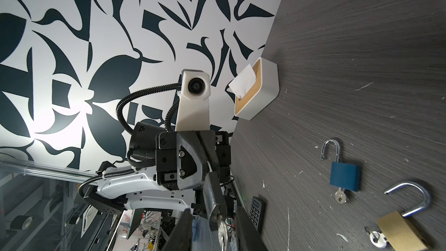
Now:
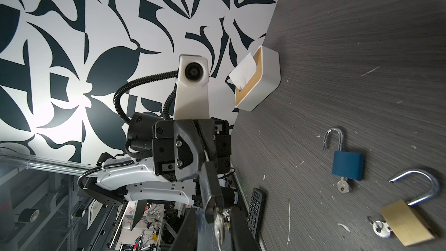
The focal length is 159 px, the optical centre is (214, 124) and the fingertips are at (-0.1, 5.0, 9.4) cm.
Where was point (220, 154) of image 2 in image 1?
[221, 164]
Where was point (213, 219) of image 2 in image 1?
[217, 227]
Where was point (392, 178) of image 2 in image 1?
[387, 189]
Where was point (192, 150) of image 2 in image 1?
[195, 161]
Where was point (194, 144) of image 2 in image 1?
[198, 155]
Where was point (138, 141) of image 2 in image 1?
[140, 151]
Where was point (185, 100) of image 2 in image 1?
[187, 112]
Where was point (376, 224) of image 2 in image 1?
[373, 234]
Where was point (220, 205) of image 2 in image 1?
[223, 214]
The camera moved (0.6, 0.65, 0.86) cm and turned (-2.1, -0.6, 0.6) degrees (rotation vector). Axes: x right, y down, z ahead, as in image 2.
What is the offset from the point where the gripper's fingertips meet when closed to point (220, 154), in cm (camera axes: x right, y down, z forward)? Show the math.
Same point in image 1: (221, 164)
Lens distortion: small
Without the rotation = (221, 164) rotated by (2.1, 0.6, -0.6) degrees = (223, 158)
Shift in y = 158 - 154 = 4 px, too small to triangulate
Depth by eye ~ 21.4 cm
Right of the camera ~ 0.9 cm
Down from the camera ~ 3.8 cm
Offset = (right, down, depth) - fingertips = (0.9, 3.8, 21.4) - (-0.1, 5.0, 9.4) = (1.0, -1.2, 12.0) cm
Between the fingers? no
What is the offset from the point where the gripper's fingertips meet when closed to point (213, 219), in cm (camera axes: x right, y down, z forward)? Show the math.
Same point in image 1: (217, 227)
Lens distortion: small
Without the rotation = (217, 227) rotated by (2.1, 0.6, -0.6) degrees = (220, 219)
Shift in x = 220 - 213 = 7 px, too small to triangulate
Depth by eye ~ 10.7 cm
Right of the camera ~ -0.1 cm
Down from the camera ~ 6.0 cm
Offset = (right, down, depth) - fingertips = (-0.1, 6.0, 10.7) - (-0.1, 5.0, 9.4) = (0.0, 1.0, 1.3) cm
Between the fingers? maybe
